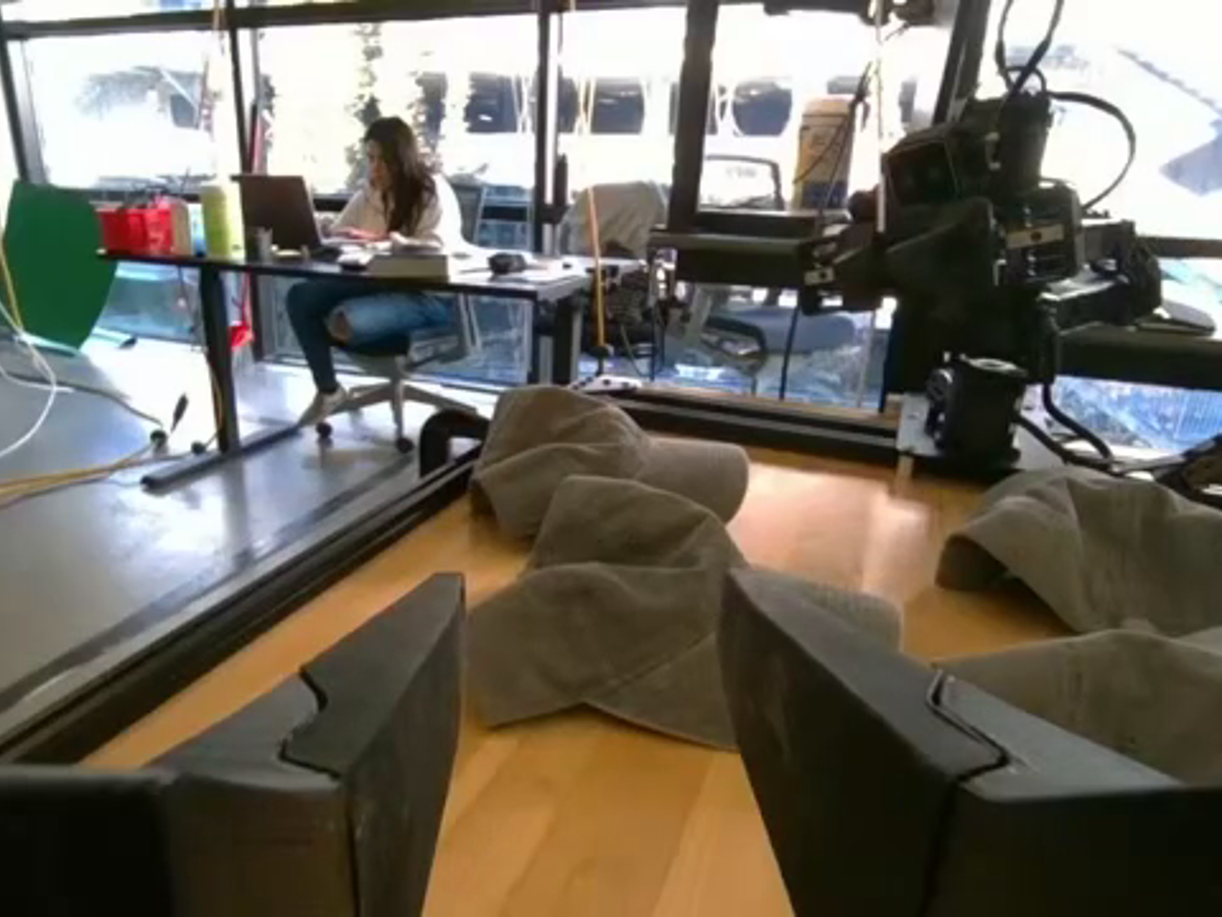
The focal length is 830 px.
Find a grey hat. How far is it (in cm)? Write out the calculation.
Position in the image: (558, 434)
Endpoints: (479, 462), (747, 462)
Apparent size = 747 - 479 = 268 px
Actual size ≈ 18.7 cm
Depth = focal length * actual size / apparent size = 830 * 18.7 / 268 = 57.9 cm
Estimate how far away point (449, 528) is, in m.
0.58
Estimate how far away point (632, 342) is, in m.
2.82
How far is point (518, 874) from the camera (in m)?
0.29
